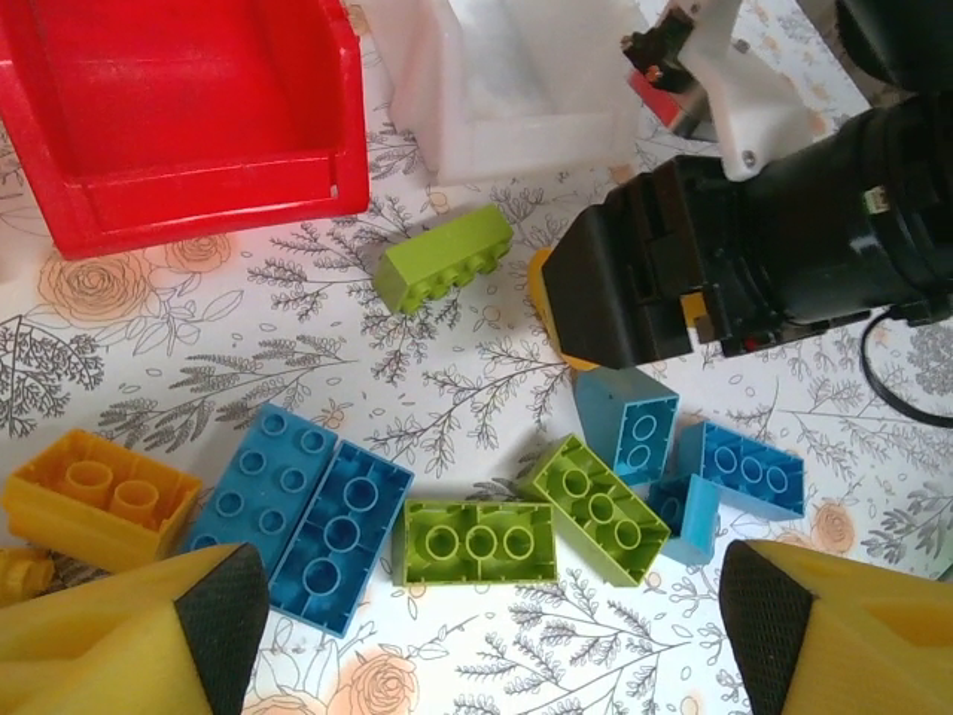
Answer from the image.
left or right for the green lego at 444,256
Reply in plain English.
=> Measured against the claw, the green lego at 444,256 lies left.
Along the direction of approach, how far does the green lego at 444,256 lie ahead of the tips? Answer in cm. Reply in plain English.
=> The gripper's remaining advance to be level with the green lego at 444,256 is 18.4 cm.
